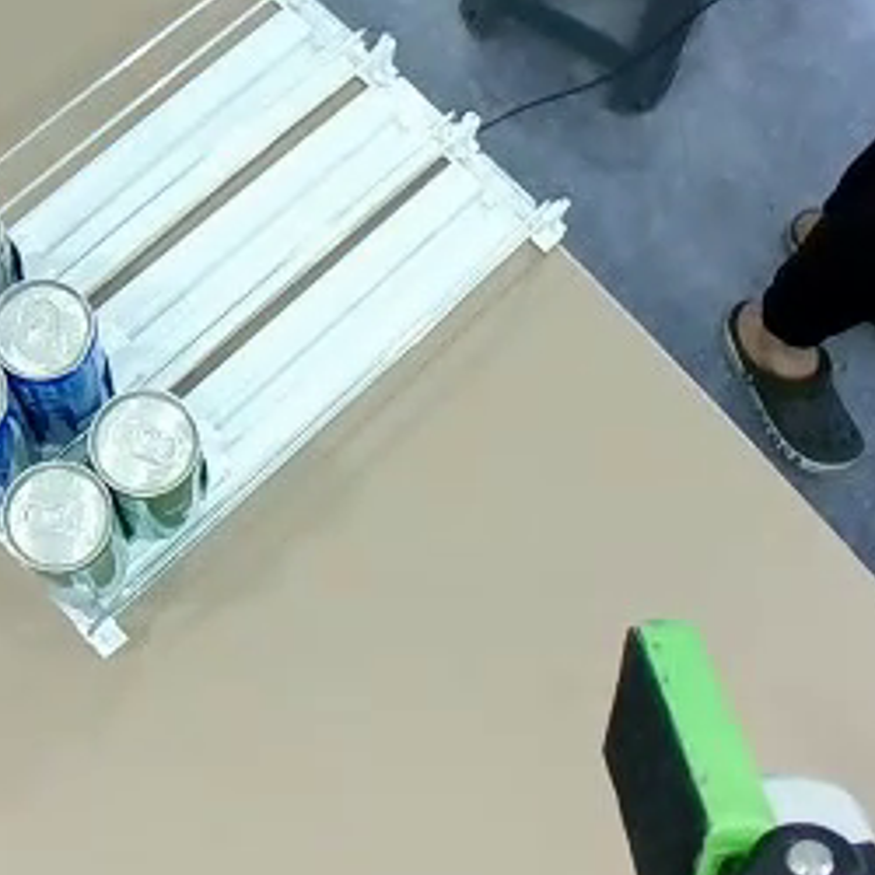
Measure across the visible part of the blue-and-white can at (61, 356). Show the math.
True size ≈ 4.7 cm
Edge pixels: (9, 379), (99, 340)
Size in the image = √((99 − 9)² + (379 − 340)²) = 98 px
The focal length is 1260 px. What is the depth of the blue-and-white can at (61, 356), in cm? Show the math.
Distance from the camera = focal length × true size ÷ size in the image = 1260 × 4.7 ÷ 98 = 60.4 cm
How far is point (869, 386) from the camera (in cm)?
172.3
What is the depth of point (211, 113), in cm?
79.1
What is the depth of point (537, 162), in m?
1.792
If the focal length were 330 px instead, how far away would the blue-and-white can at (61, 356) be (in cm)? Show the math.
Distance from the camera = focal length × true size ÷ size in the image = 330 × 4.7 ÷ 98 = 15.8 cm
